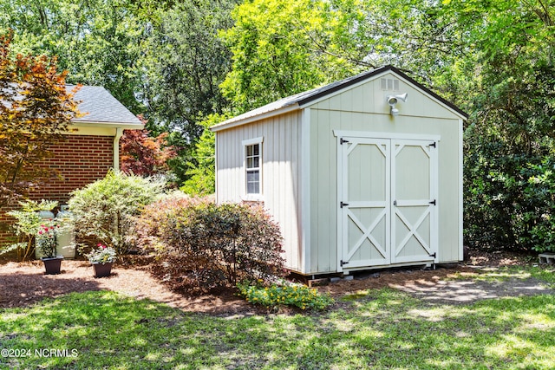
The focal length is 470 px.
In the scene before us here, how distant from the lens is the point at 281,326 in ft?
15.8

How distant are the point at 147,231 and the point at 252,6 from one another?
1066 cm

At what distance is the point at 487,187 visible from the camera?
9.54 metres

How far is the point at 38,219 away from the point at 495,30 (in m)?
8.88

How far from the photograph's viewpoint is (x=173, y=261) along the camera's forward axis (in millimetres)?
6328

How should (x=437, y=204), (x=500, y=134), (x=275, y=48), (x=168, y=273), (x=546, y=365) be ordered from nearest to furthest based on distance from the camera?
(x=546, y=365), (x=168, y=273), (x=437, y=204), (x=500, y=134), (x=275, y=48)

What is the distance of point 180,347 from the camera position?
412 cm

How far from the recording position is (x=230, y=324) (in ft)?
15.9

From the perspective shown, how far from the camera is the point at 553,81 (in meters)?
8.48

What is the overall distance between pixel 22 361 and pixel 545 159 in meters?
8.61

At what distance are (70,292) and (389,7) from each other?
11874 millimetres

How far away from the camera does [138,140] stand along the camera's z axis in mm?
16234

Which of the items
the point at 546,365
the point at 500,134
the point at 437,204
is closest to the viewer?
the point at 546,365

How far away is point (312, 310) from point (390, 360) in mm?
1634

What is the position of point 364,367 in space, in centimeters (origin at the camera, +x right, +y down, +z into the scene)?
(69, 145, 372)

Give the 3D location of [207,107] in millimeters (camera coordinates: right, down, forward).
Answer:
(-3430, -3792, 23109)

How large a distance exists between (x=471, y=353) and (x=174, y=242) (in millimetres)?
3807

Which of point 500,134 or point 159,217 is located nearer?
point 159,217

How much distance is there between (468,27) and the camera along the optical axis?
36.5ft

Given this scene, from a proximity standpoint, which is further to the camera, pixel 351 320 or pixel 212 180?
pixel 212 180

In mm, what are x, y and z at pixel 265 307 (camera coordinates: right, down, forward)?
(-136, 1420, 5461)

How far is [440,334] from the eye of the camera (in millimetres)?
4562

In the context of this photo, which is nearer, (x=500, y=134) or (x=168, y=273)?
(x=168, y=273)
